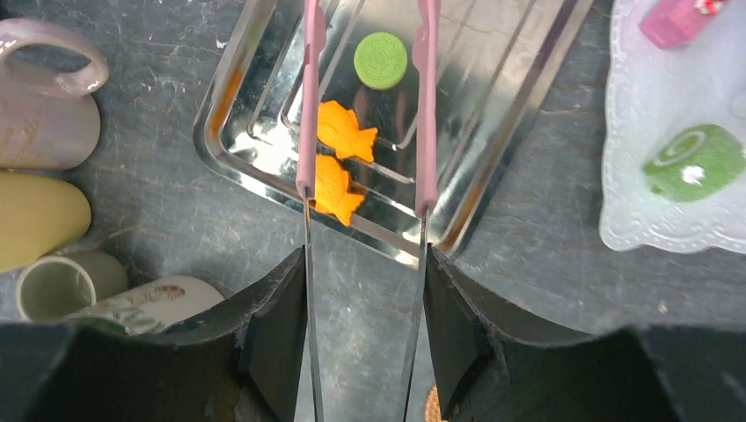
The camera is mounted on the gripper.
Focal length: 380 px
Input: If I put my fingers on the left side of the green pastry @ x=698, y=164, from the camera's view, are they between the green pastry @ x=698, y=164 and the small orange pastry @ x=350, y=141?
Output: Yes.
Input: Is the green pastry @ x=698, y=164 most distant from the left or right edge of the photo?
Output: Left.
